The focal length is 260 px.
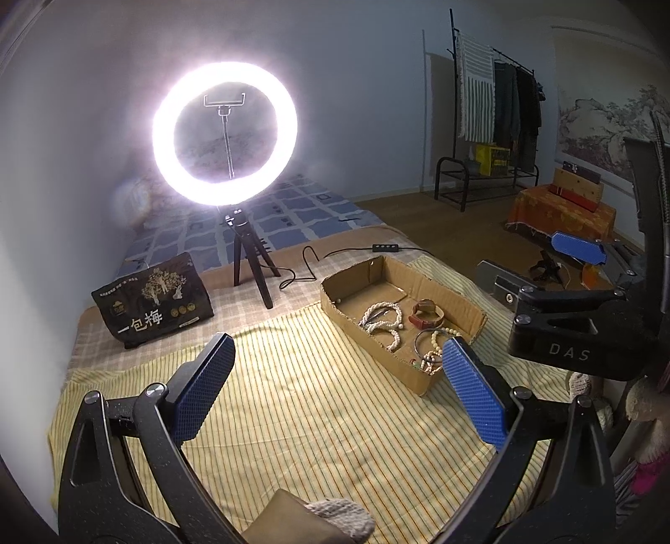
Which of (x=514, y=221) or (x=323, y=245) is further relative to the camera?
(x=514, y=221)

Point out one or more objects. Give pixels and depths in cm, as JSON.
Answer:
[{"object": "striped yellow cloth", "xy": [293, 398], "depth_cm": 33.3}]

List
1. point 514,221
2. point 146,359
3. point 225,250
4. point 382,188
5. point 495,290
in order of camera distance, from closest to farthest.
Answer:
1. point 495,290
2. point 146,359
3. point 225,250
4. point 514,221
5. point 382,188

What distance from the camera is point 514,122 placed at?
155.0 centimetres

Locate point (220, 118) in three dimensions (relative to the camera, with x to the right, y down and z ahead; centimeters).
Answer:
(-19.5, -24.5, 35.4)

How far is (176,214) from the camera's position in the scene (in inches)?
40.39

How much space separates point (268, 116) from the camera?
384mm

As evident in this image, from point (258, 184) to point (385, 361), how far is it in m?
0.370

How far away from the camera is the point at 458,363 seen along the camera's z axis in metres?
0.096

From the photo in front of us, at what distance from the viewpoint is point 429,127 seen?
1.945 m

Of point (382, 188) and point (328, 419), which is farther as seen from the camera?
point (382, 188)

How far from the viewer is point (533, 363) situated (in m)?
0.323

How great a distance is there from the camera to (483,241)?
1404 mm

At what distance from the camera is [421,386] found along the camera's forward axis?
0.306 m

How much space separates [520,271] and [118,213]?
6.407 feet

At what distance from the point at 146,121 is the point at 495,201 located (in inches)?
108.45

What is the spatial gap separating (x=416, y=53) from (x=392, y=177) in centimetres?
117.4

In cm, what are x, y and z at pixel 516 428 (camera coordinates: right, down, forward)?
(5.2, 4.8, 4.9)
